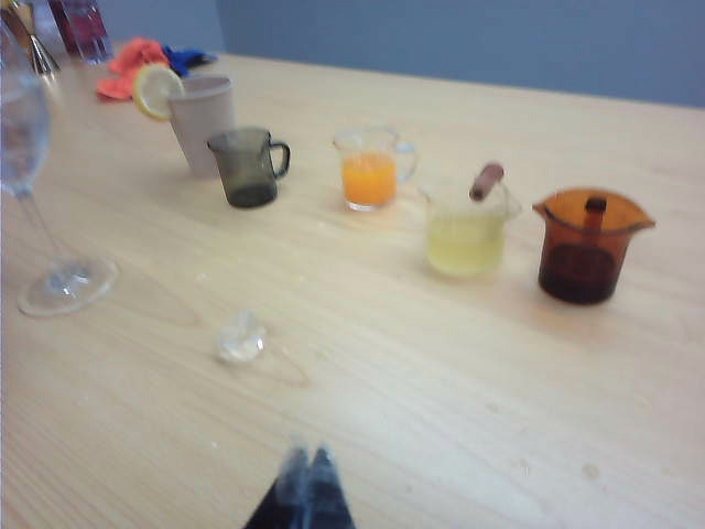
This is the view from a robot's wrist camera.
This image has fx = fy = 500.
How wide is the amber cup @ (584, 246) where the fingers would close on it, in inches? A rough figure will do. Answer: I'd estimate 2 in.
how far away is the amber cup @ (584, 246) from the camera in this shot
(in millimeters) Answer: Looks like 312 mm.
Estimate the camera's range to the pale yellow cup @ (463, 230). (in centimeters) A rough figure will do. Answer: The pale yellow cup @ (463, 230) sits about 36 cm away.
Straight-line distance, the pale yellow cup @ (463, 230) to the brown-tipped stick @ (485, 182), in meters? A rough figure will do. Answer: Somewhere around 0.06 m.
